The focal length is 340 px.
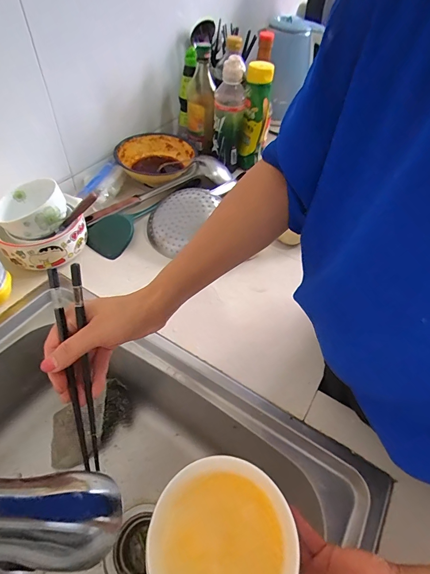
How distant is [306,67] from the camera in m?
0.94

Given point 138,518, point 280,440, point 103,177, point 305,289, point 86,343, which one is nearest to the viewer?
point 86,343

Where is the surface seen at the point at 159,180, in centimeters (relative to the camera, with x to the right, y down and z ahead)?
(-11.4, -21.9, 69.7)

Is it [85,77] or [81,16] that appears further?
[85,77]

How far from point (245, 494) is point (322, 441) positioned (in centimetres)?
13.4

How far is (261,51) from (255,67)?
0.518 feet

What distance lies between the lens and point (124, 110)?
832 millimetres

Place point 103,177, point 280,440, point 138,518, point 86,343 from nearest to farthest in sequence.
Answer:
1. point 86,343
2. point 280,440
3. point 138,518
4. point 103,177

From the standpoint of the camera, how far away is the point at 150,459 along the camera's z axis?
1.875 feet

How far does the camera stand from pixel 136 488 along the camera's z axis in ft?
1.75

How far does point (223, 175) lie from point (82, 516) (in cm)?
67.7

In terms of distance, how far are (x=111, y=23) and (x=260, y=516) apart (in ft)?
2.72

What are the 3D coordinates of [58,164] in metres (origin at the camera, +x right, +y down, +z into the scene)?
(-0.505, -0.392, 1.087)

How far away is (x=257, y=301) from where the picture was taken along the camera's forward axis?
0.58 m

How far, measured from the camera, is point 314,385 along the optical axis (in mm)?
476

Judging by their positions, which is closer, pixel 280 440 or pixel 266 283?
pixel 280 440

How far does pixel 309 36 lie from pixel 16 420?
44.08 inches

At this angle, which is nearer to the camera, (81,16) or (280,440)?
(280,440)

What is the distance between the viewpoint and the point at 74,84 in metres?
0.64

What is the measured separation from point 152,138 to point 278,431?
0.68 m

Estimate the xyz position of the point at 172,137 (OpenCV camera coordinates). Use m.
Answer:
(-0.098, -0.347, 0.787)

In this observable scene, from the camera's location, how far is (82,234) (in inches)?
22.86

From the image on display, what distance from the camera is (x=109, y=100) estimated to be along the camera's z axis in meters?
0.77
